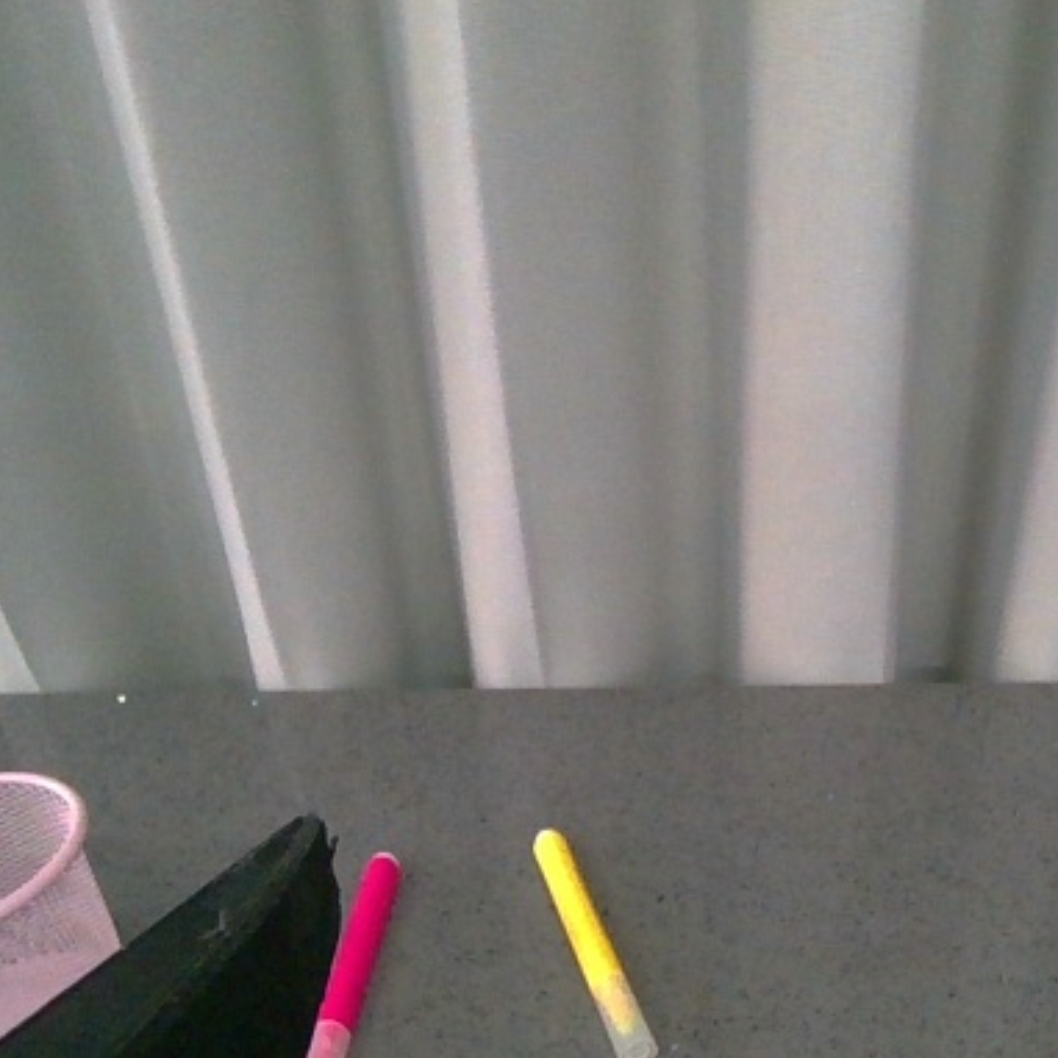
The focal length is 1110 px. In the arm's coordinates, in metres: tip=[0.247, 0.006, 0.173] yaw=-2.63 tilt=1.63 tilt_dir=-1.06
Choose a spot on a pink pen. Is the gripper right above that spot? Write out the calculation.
Pink pen: at (362, 939)
Going straight down, the gripper lands: below the image
Error right in the image ≈ -0.152 m
Error up in the image ≈ 0.271 m
Image right, in the arm's axes = (cos(yaw), sin(yaw)) = (cos(-2.63), sin(-2.63)) = (-0.872, -0.490)
Image up, in the arm's axes = (-sin(yaw), cos(yaw)) = (0.490, -0.872)
Move = error right · image right + error up · image up = -0.152 · (-0.872, -0.490) + 0.271 · (0.490, -0.872) = (0.265, -0.162) m
New position = tip + move = (0.247, 0.006) + (0.265, -0.162) = (0.512, -0.156) m
Length of the move = √(0.265² + (-0.162)²) = 0.311 m
Lined up (within 0.02 m)? 0.311 ≥ 0.02, so no
